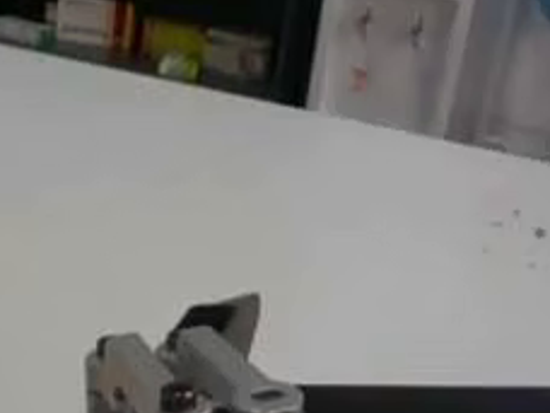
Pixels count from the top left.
**Estimate the real-world distance between the spot at <295, 324> and the spot at <334, 30>.
A. 596.0 centimeters
B. 275.7 centimeters
C. 127.5 centimeters**
C.

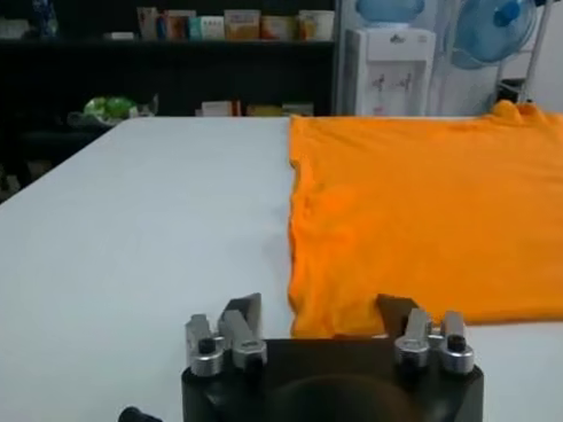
**Estimate the real-world distance between the shirt at <470, 206> and the spot at <315, 99>.
A. 161.3 centimeters
B. 91.9 centimeters**
A.

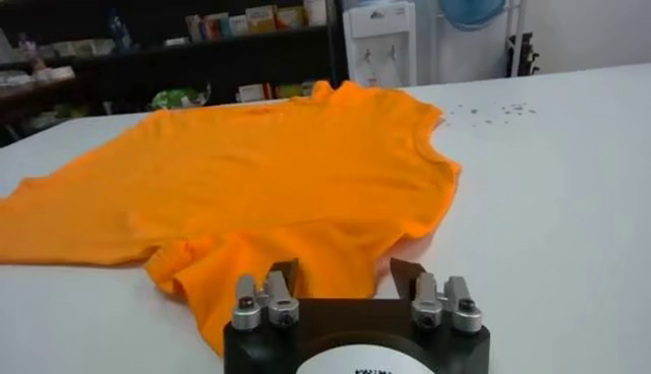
**Estimate the real-world distance between the sleeve at <254, 259> and the spot at <419, 42>.
A. 167.7 centimeters
B. 78.4 centimeters
C. 36.6 centimeters
D. 17.1 centimeters**
A.

